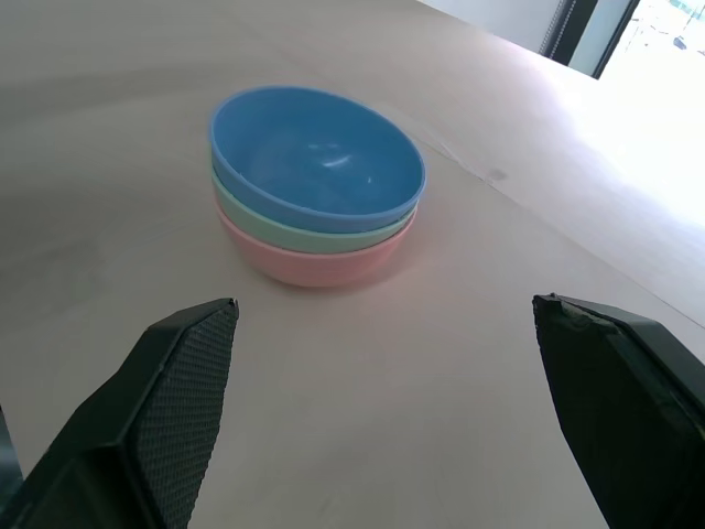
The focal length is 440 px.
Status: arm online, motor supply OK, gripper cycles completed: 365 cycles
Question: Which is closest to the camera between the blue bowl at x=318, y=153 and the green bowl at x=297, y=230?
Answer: The green bowl is in front.

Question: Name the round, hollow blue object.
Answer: It is a blue bowl.

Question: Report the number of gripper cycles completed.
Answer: The gripper has completed 365 cycles.

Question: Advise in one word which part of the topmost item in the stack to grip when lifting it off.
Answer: Rim

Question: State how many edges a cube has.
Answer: A cube has 12 edges.

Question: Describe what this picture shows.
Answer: A stack of blue, green and pink bowls sits on a pale surface, with two black gripper fingers in the foreground.

